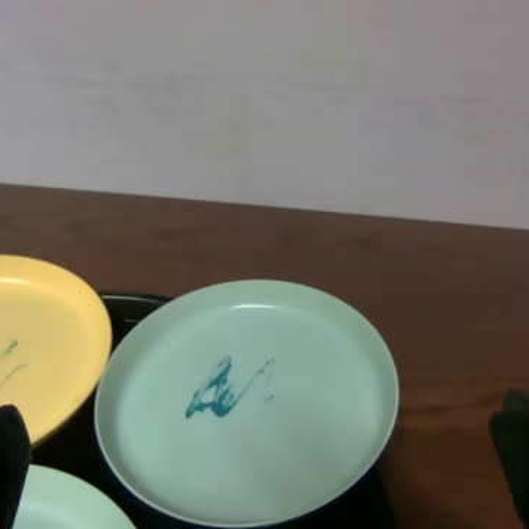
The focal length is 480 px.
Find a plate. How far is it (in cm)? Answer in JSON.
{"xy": [247, 396], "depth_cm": 32.4}
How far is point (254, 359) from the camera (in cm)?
34.8
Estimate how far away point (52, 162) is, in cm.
58.6
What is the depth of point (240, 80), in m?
0.501
